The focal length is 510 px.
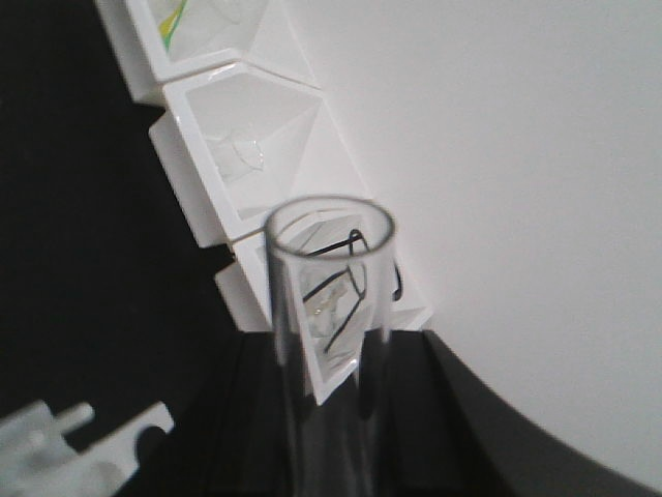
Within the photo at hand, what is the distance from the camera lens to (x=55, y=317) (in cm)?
37.1

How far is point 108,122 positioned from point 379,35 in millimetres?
323

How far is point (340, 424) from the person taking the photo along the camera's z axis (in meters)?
0.102

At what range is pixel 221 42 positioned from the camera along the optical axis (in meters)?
0.647

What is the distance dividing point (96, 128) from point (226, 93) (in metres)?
0.128

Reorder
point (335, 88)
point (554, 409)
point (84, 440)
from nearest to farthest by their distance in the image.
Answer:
point (84, 440)
point (554, 409)
point (335, 88)

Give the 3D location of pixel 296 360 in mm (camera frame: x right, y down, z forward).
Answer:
(-7, 25, 101)

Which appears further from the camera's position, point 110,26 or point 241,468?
point 110,26

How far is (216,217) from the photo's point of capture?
0.460 metres

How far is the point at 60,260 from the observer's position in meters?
0.396

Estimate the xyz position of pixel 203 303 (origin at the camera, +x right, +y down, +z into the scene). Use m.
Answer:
(-0.122, 0.068, 0.493)

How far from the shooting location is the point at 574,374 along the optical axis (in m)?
0.573

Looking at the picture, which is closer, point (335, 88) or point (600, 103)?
point (600, 103)

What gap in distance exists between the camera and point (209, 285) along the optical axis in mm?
496

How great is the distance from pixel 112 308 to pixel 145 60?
224 millimetres

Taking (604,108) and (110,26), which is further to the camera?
(604,108)

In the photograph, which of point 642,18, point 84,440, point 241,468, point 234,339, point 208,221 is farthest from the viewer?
point 642,18

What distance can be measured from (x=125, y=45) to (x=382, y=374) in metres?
0.470

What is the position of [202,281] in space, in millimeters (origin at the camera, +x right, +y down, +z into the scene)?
(-125, 47, 499)

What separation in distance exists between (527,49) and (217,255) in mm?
391

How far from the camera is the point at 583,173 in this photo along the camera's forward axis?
0.549 metres

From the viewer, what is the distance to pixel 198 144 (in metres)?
0.469

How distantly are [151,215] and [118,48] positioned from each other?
0.513 ft
